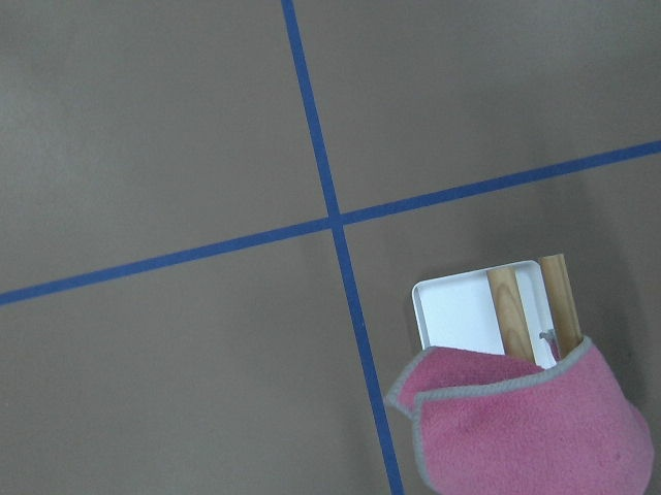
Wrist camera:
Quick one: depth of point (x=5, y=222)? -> 42.3 centimeters
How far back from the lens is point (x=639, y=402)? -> 38.4 centimeters
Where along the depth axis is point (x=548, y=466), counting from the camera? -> 24.0 centimeters
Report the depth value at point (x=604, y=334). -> 39.0 centimeters
